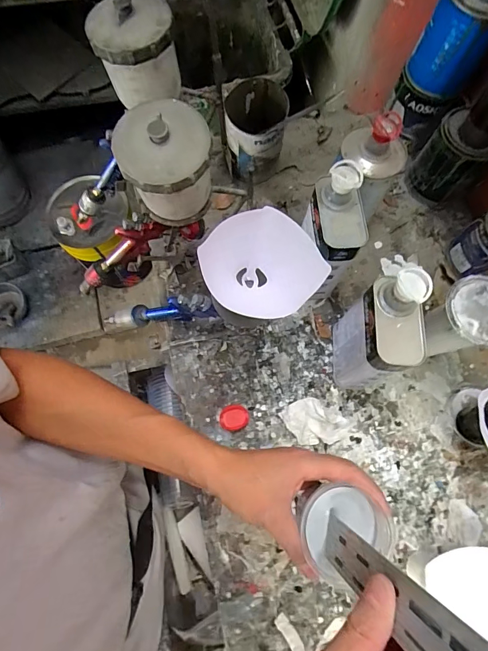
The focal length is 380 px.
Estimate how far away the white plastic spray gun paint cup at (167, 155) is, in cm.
43.3
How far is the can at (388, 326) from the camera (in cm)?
53.2
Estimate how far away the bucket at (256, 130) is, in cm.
67.8
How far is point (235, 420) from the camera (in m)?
0.578
